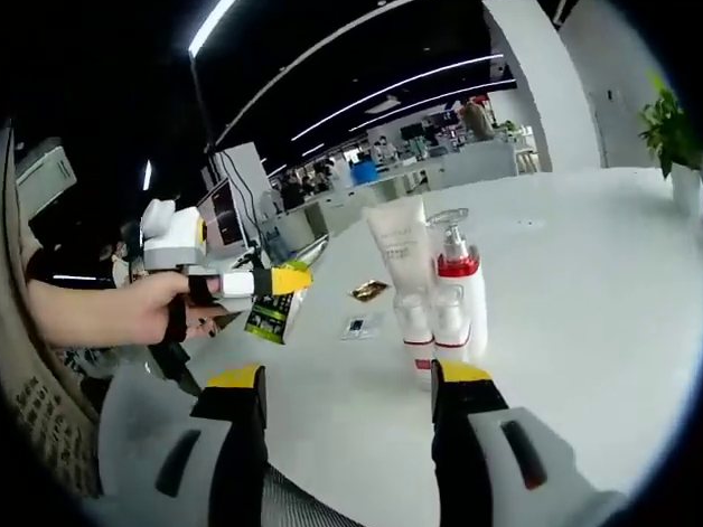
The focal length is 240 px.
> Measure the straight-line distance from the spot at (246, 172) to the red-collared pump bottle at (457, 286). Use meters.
4.84 m
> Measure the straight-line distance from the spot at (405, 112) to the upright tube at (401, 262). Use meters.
5.84 m
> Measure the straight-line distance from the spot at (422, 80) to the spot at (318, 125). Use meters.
2.57 m
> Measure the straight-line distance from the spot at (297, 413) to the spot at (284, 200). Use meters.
3.67 m
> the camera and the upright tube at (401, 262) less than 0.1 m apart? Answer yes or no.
no
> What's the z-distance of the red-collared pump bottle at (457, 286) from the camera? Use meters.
0.17 m
